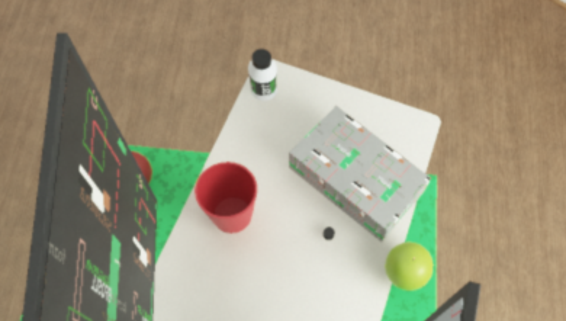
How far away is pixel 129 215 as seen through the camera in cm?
68.1

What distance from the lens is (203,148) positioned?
1788mm

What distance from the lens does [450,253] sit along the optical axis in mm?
1646

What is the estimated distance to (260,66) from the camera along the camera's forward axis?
3.007 feet

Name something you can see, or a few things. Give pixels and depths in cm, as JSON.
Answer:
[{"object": "bottle", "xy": [263, 74], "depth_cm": 93.3}, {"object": "box", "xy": [359, 172], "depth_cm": 88.0}, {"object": "cup", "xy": [227, 195], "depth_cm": 91.3}]

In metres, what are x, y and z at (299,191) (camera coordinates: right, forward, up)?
(0.028, 0.930, -0.047)

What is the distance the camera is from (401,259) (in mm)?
820

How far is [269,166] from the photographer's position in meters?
0.947

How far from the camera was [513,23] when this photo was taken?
198.2cm

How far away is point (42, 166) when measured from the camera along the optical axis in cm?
45.8

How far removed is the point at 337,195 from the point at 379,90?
3.443ft

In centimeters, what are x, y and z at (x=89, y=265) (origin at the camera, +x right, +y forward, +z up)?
(-15.9, 53.0, -8.8)
